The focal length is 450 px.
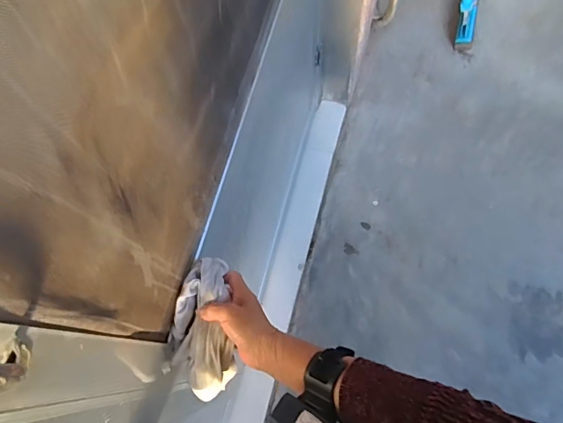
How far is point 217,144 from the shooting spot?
1.959ft

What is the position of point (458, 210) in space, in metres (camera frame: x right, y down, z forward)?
(0.538, -0.003, 1.355)

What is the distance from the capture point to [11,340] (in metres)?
0.269

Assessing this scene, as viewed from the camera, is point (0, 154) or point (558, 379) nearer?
point (0, 154)

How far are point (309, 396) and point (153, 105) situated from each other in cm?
32.7

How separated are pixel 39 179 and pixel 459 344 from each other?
48.10 inches

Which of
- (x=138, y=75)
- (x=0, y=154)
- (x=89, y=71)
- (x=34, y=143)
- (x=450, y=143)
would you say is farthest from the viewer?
(x=450, y=143)

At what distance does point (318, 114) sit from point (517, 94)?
26.17 inches

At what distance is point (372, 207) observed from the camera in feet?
4.481

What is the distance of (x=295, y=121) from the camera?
53.18 inches

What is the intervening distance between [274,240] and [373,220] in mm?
311

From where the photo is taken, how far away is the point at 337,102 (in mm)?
1478

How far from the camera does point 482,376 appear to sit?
3.946 feet

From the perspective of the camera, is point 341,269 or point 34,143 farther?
point 341,269

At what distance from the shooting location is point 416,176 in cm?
139.2

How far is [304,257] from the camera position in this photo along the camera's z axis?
4.356 ft

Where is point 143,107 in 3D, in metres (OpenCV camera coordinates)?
(-0.128, -0.097, 0.417)

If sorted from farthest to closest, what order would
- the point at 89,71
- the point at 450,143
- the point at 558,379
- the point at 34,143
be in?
the point at 450,143 > the point at 558,379 > the point at 89,71 > the point at 34,143

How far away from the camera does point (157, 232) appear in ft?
1.561

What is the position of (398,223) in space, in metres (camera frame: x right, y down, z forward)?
(0.356, 0.038, 1.356)

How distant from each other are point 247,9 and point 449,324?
1.026 m

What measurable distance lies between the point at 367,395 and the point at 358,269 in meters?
0.918

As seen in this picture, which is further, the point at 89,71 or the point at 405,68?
the point at 405,68
